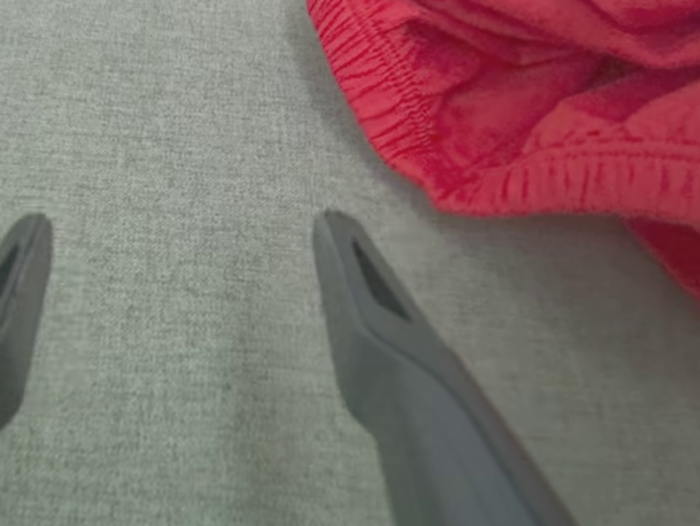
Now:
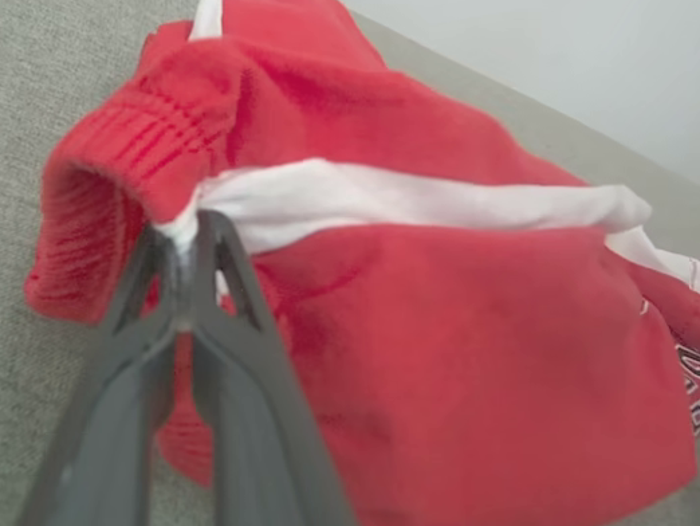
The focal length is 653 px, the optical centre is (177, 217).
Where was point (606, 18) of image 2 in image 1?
out of view
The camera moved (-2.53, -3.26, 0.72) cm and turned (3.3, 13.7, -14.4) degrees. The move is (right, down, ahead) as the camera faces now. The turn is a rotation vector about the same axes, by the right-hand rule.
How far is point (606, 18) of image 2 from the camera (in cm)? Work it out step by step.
Match in image 1: out of view, so can't triangulate
Depth by eye ≈ 61.9 cm
